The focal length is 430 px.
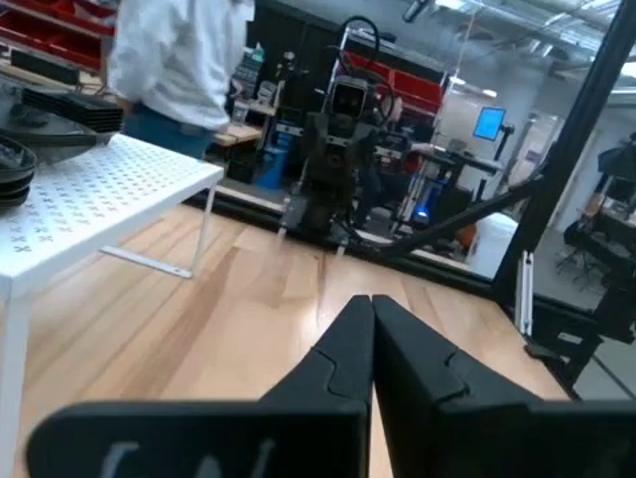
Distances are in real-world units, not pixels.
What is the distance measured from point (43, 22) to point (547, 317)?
3.67 m

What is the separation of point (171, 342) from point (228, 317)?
0.263 ft

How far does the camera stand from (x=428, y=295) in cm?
72.8

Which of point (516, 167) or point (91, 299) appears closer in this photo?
point (91, 299)

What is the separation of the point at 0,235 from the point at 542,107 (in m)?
4.25

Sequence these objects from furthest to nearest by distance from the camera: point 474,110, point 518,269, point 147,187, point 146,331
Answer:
1. point 474,110
2. point 518,269
3. point 146,331
4. point 147,187

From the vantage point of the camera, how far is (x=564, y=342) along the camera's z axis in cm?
82.2

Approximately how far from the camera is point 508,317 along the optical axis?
0.75 m

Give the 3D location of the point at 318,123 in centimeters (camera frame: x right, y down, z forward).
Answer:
(0.1, -15.5, 58.5)

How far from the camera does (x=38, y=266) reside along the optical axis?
206mm

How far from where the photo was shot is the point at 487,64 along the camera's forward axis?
3.69 m

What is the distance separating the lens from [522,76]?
3.69m

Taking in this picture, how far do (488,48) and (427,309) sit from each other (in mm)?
3701

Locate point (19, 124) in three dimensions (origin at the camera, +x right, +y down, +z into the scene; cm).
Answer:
(-19.8, -7.6, 29.2)

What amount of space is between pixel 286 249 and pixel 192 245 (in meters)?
0.16

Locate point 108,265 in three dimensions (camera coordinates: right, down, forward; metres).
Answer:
(-0.242, 0.030, 0.506)

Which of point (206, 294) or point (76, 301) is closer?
point (76, 301)

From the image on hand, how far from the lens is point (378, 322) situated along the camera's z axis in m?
0.09

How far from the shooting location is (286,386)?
0.06 metres

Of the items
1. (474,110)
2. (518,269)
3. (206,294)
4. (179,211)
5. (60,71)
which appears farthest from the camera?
(474,110)

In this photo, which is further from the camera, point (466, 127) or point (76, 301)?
point (466, 127)

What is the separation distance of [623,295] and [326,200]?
2.250 ft

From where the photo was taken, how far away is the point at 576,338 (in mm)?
819
